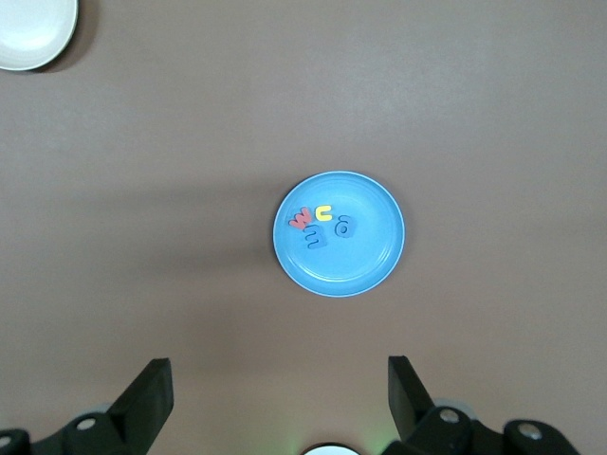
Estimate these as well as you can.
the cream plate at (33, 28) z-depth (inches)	20.0
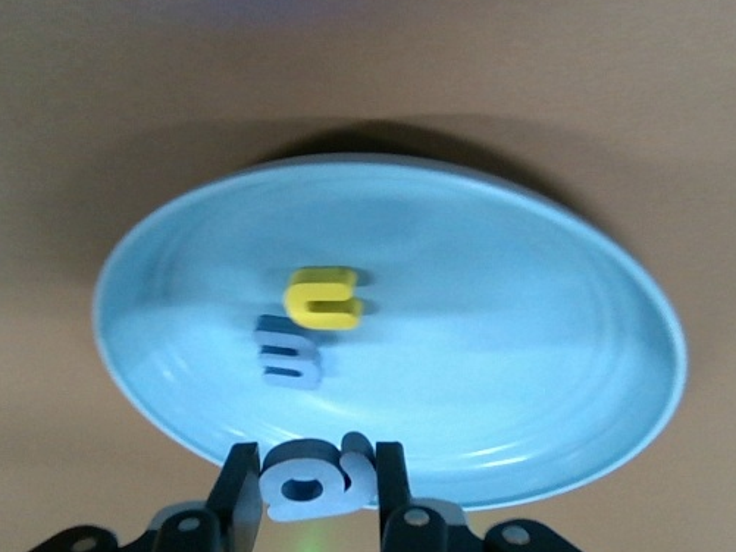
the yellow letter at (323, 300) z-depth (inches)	7.5
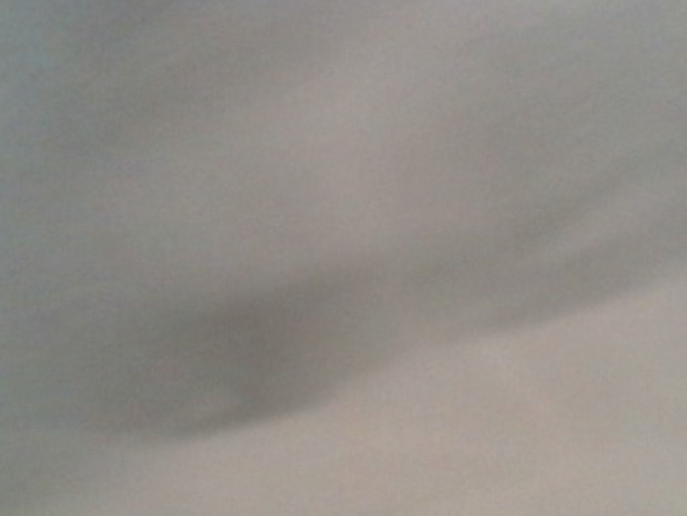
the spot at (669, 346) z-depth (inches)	8.9
